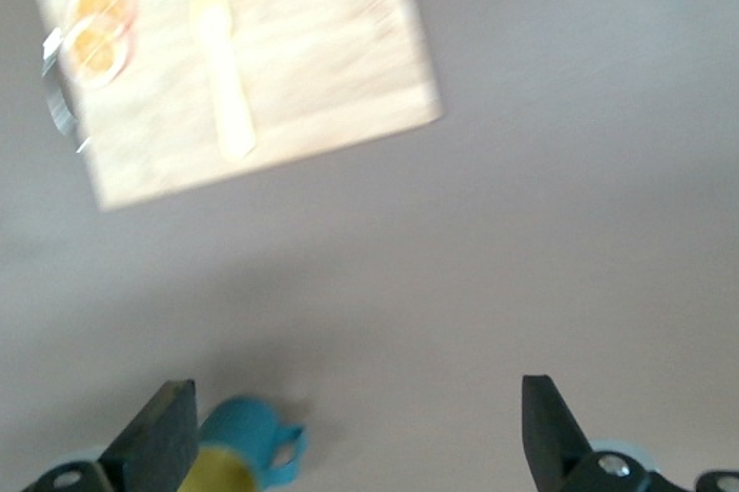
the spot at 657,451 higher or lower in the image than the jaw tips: lower
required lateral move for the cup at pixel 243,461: left
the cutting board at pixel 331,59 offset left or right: left by 5cm
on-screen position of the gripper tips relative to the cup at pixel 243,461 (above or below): above
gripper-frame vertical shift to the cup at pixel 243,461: down by 20cm
